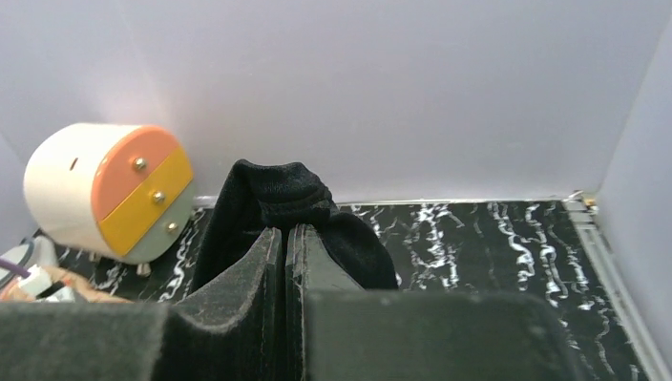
**What's the depth of the spot at (3, 239) in this frame? A rough figure will do.**
About 33 in.

**Could you estimate how far the spot at (79, 182) is from the camera? A rough figure will do.**
It's about 24 in away.

**Compare the spot at (267, 224) with the spot at (207, 177): which one is closer to the camera?**
That would be the spot at (267, 224).

**What's the as-the-crow-flies distance from the spot at (267, 224) to the spot at (207, 177)? A rough figure will do.**
Approximately 30 in.

**Is distance camera to the spot at (260, 41) smaller than 20 in? Yes or no?**
no

